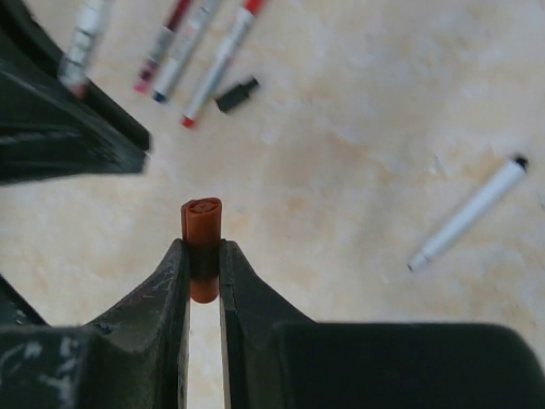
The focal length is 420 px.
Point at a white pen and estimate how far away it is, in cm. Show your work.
Position in the image: (514, 169)
Edges: (412, 271), (525, 158)
Span in pixels = √((525 − 412)² + (271 − 158)²) = 160 px
Physical span ≈ 8.5 cm
Distance = focal length × physical span / span in pixels = 420 × 8.5 / 160 = 22.3 cm
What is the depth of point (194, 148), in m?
0.336
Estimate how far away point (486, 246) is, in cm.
23.1
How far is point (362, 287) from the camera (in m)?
0.261
